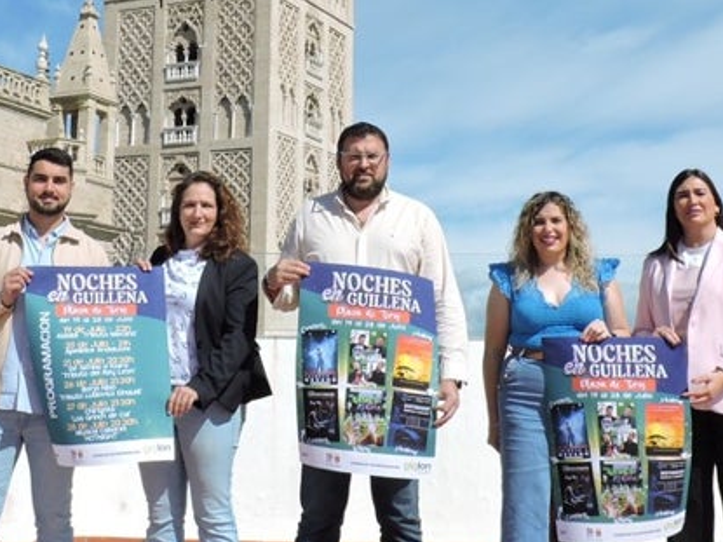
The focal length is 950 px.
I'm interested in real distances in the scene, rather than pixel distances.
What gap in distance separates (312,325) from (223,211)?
2.08ft

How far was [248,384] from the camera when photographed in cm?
375

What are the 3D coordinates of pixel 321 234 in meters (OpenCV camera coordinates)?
(-0.17, -0.15, 3.89)

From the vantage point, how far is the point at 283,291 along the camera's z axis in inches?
153

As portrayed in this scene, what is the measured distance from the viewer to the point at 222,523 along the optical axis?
3.68 m

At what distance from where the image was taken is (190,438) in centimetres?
370

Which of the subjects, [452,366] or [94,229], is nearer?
[452,366]

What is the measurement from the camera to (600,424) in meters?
3.77

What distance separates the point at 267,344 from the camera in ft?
21.0

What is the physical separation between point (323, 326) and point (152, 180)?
3557 centimetres

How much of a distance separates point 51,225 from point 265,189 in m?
32.7

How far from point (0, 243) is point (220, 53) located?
35535mm

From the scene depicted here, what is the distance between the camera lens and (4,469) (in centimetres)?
365

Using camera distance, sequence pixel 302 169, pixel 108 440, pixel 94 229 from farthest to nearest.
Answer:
pixel 302 169 → pixel 94 229 → pixel 108 440

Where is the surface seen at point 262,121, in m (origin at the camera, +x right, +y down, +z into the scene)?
(-3.86, -5.81, 36.84)

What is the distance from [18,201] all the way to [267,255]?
14936mm

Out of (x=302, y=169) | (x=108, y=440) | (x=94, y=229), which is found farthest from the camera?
(x=302, y=169)

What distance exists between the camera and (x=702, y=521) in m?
3.96

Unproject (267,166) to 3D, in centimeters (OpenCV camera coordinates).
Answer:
(-361, -401, 3639)

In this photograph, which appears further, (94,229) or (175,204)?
(94,229)

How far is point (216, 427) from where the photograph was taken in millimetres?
3693

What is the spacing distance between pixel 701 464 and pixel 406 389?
4.11ft

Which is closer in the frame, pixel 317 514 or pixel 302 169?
pixel 317 514
